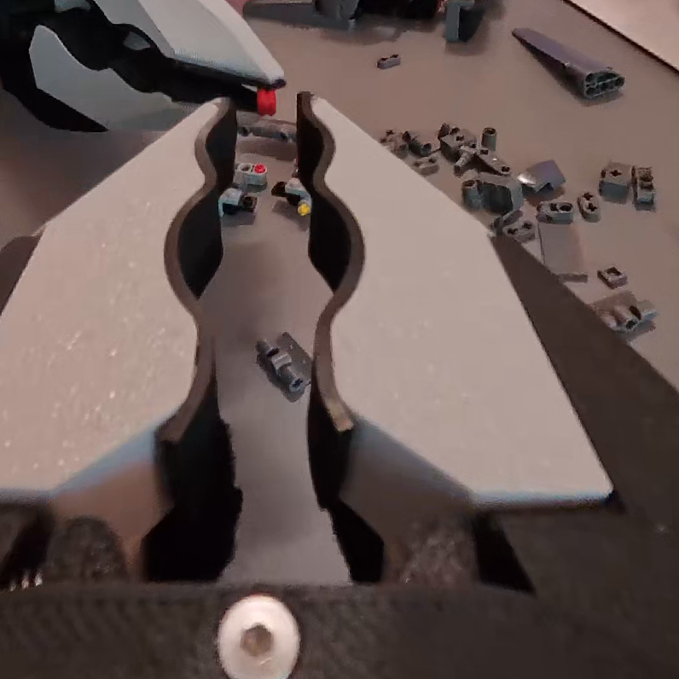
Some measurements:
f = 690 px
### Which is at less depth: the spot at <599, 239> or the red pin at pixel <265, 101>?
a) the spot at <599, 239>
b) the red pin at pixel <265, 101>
b

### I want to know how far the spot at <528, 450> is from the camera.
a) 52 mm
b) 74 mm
b

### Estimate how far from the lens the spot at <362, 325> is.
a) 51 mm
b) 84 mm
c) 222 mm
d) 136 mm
b

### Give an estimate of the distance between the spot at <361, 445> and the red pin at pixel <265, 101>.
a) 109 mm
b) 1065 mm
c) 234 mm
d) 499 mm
a

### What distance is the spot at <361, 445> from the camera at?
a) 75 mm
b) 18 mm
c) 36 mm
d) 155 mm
a

